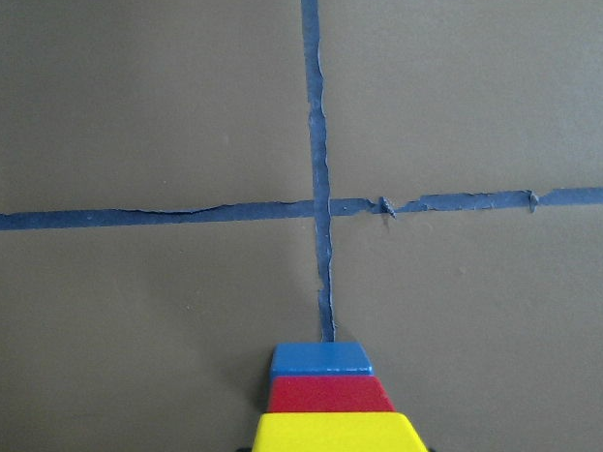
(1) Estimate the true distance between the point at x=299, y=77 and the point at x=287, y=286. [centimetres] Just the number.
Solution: 12.2
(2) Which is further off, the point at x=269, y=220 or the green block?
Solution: green block not visible
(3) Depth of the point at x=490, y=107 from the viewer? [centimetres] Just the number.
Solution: 26.8
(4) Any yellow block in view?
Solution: yes
